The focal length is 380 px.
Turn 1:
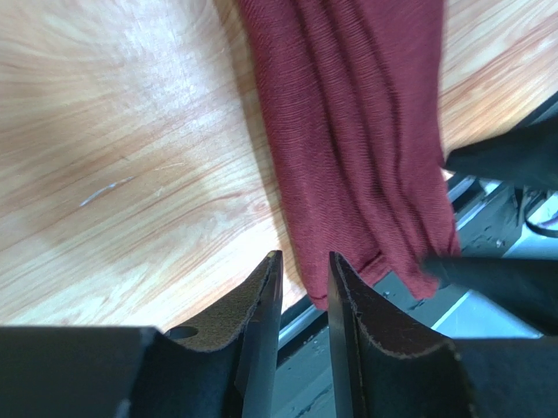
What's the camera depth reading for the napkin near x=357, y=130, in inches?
6.6 in
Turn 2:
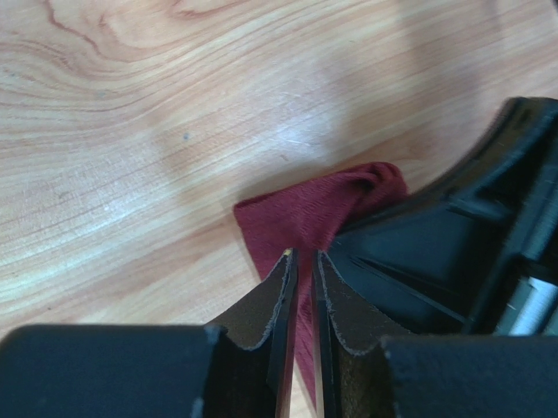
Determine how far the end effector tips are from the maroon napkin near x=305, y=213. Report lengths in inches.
1.0 in
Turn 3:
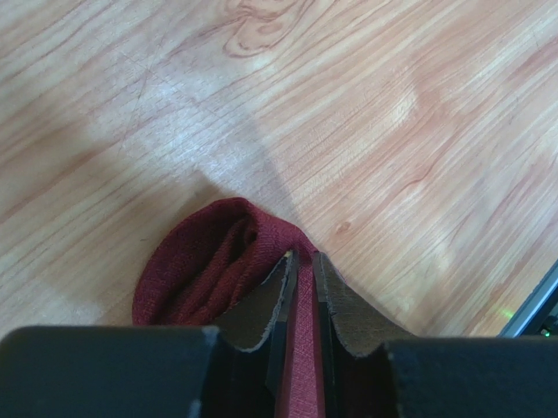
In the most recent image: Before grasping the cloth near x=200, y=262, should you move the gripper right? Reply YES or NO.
NO
